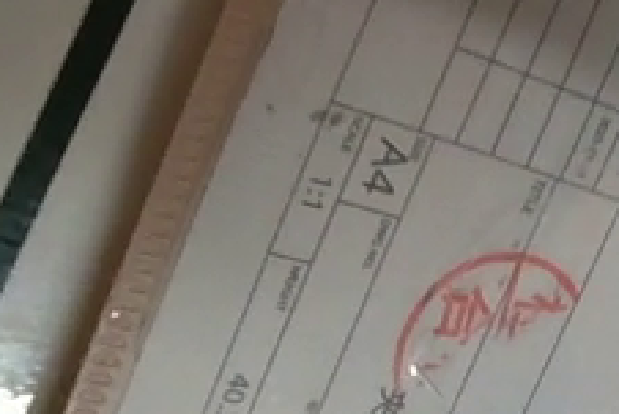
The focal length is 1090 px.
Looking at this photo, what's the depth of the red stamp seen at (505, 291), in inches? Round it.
Close to 5 in.
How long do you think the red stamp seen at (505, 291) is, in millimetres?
21 mm.
